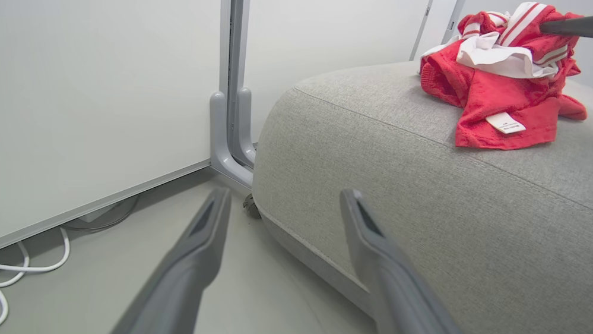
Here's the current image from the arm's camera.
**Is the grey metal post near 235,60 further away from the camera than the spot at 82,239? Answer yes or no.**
yes

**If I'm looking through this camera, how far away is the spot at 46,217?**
18.3 inches

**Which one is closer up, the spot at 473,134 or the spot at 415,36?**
the spot at 473,134

